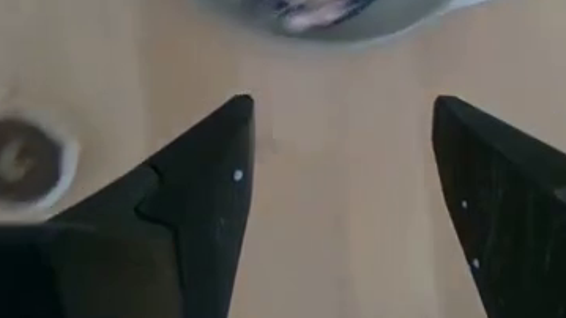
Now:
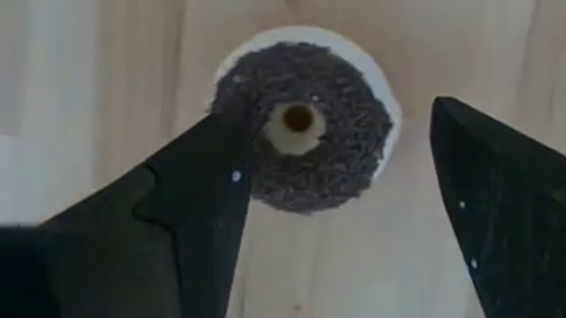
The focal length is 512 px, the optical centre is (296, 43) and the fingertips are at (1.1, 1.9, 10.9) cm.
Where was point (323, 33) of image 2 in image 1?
[33, 110]
